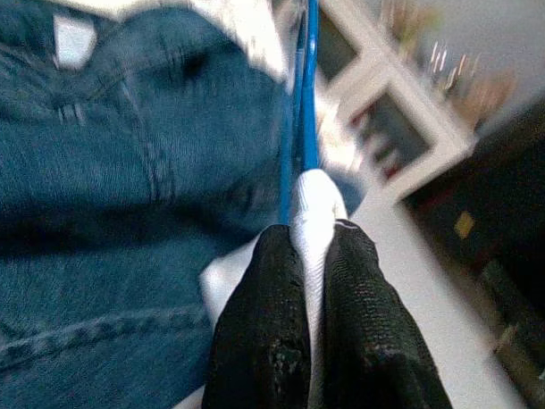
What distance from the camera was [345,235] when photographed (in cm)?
8.4

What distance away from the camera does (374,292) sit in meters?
0.065

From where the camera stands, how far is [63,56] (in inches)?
9.20

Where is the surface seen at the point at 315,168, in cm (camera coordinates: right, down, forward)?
(1.2, -1.0, 10.1)

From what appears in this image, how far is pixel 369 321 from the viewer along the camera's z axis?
6.1 centimetres

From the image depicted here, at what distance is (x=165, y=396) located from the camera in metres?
0.150

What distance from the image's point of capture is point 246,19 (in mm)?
458

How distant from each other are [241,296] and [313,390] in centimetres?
2.2

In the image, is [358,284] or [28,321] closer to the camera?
[358,284]

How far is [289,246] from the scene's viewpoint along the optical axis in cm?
8.0

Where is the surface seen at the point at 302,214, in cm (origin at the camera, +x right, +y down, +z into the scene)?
(0.7, 0.2, 8.7)

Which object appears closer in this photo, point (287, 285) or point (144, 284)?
point (287, 285)

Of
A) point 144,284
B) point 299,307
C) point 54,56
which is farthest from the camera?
point 54,56

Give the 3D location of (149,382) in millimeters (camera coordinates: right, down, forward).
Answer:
(-50, 73, 148)

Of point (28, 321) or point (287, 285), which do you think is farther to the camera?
point (28, 321)

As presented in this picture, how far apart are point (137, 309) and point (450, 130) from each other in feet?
3.775

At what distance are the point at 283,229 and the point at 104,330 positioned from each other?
97 mm

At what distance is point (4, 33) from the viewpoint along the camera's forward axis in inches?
8.31

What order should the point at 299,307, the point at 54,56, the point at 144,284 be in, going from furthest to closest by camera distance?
the point at 54,56 > the point at 144,284 > the point at 299,307

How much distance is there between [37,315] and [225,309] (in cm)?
9.5

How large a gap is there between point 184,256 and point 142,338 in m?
0.042

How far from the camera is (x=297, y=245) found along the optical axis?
0.265 ft

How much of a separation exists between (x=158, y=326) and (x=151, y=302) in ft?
0.035
